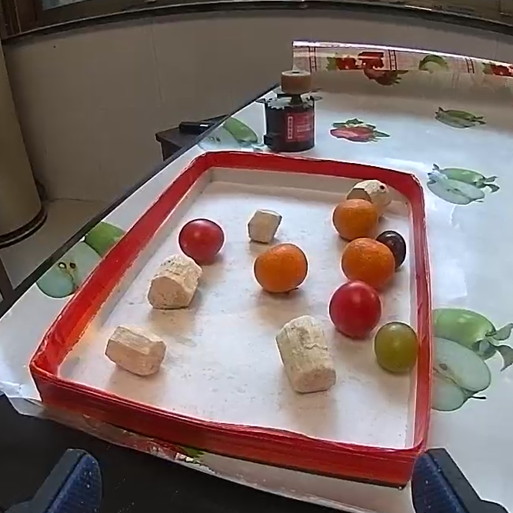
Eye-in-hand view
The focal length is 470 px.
width across the small red fruit at (357,304) ... 31 millimetres
the green grape depth value ... 251 millimetres
farther from camera (the small black canister vs the small red fruit at (357,304)) ... the small black canister
